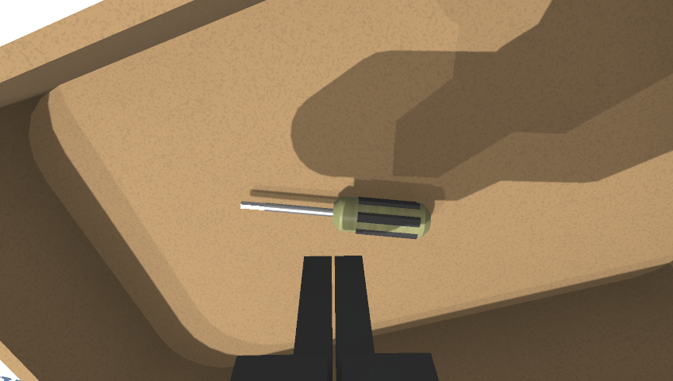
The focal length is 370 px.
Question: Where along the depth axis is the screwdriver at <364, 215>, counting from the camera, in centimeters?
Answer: 14.9 cm.

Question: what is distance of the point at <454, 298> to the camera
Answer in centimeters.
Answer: 18.4 cm.

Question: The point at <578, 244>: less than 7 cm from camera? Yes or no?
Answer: No.

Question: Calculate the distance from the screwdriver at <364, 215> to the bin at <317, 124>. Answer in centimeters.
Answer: 4.1 cm.

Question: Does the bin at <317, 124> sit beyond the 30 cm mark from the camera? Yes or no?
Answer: No.

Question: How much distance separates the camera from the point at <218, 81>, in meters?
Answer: 0.144 m.

